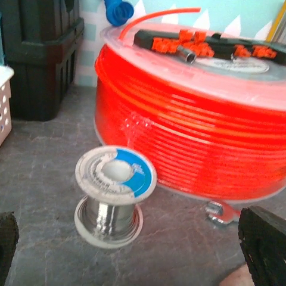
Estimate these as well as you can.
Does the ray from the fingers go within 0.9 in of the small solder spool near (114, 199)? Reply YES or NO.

NO

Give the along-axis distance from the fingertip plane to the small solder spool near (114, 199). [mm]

Approximately 53 mm

